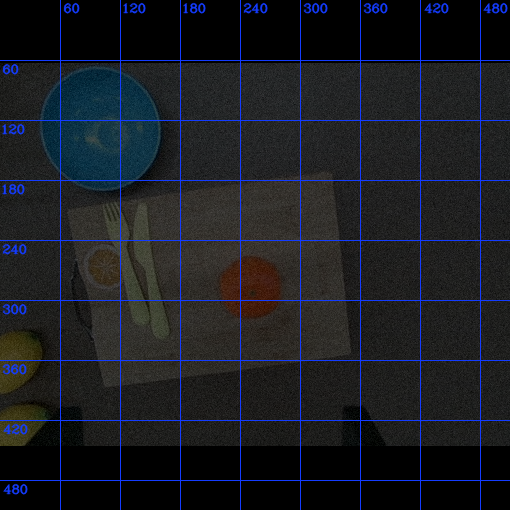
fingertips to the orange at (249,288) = 33.4 centimeters
